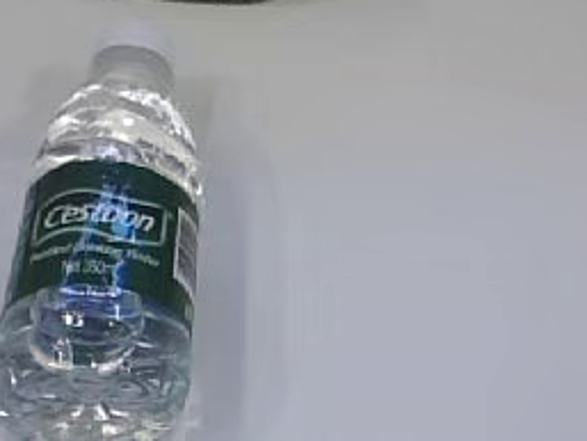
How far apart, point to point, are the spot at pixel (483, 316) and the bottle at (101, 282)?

14.7cm

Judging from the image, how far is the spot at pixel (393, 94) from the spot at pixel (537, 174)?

7.4cm

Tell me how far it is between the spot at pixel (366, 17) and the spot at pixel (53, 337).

25.4cm

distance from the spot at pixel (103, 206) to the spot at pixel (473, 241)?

15.1cm

